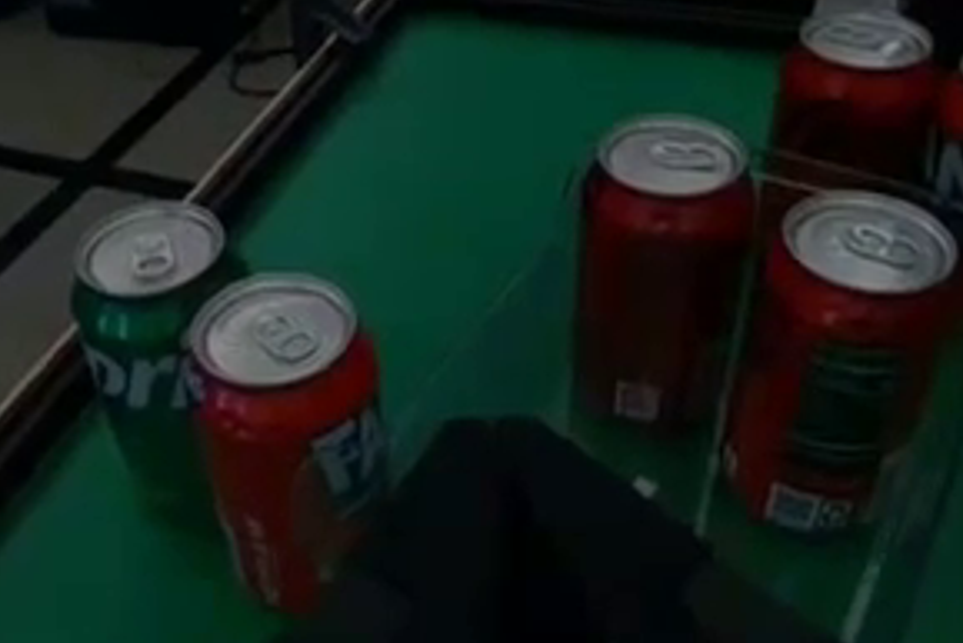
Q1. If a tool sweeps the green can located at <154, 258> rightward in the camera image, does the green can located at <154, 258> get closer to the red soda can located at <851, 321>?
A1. yes

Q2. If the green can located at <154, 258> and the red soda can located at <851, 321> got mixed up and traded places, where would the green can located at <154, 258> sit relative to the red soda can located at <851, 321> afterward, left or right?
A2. right

